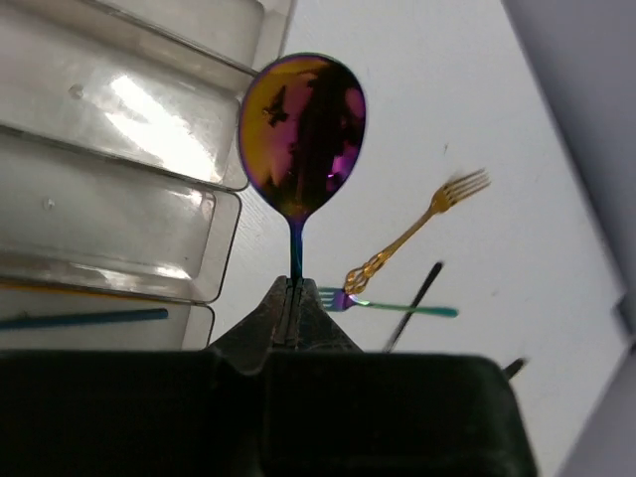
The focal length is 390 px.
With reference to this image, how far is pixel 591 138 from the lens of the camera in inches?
19.60

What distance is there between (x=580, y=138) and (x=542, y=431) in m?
0.460

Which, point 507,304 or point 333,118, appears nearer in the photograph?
point 333,118

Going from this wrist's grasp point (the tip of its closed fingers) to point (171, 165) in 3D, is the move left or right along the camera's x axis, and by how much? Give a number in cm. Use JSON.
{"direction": "left", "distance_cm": 10.0}

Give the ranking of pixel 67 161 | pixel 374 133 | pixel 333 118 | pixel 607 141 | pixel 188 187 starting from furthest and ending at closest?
1. pixel 607 141
2. pixel 374 133
3. pixel 188 187
4. pixel 67 161
5. pixel 333 118

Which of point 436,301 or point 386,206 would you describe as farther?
point 436,301

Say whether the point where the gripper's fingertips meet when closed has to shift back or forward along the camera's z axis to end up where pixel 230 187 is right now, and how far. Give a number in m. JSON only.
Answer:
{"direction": "forward", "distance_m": 0.171}

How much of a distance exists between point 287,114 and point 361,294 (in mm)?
301

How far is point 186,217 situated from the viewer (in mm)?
306

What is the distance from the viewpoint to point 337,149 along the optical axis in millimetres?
128

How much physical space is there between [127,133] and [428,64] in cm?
30.2

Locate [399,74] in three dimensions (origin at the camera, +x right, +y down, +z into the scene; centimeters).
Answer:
(8.9, -16.7, 38.6)

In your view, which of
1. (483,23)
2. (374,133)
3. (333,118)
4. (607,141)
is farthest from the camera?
(607,141)

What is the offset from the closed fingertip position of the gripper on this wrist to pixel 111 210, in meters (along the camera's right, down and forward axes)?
(-0.138, -0.040, 0.130)

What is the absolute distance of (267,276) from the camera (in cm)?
34.9

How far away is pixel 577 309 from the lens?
2.044ft

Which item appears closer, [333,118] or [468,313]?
[333,118]

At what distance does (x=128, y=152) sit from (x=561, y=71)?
485 mm

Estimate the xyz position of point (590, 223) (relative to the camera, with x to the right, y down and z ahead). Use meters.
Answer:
(0.435, -0.030, 0.599)

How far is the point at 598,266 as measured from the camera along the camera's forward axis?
0.635m

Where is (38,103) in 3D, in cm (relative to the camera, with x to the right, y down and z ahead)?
(-17.7, -9.0, 25.0)

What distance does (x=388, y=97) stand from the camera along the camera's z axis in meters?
0.384

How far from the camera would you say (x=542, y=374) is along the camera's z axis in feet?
1.968

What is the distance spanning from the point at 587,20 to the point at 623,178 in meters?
0.221

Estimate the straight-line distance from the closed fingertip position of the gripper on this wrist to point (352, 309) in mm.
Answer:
261

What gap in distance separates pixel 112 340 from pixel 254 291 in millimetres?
117

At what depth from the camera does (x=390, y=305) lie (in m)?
0.424
